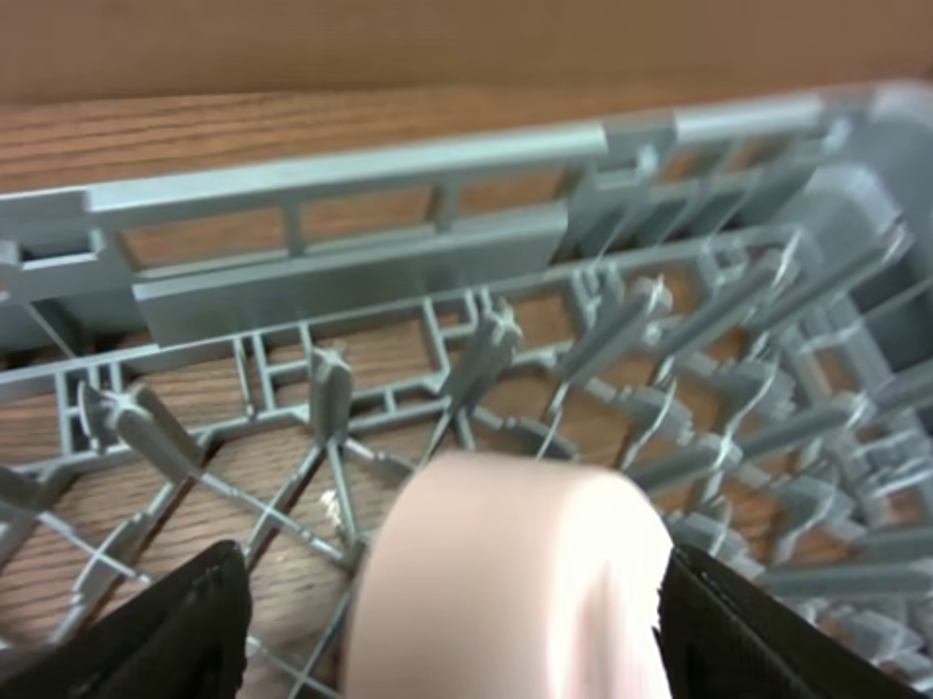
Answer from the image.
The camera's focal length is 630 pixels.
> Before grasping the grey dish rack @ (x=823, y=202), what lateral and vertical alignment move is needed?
right 169 millimetres, then up 12 millimetres
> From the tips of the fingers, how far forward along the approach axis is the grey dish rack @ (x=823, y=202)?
219 millimetres
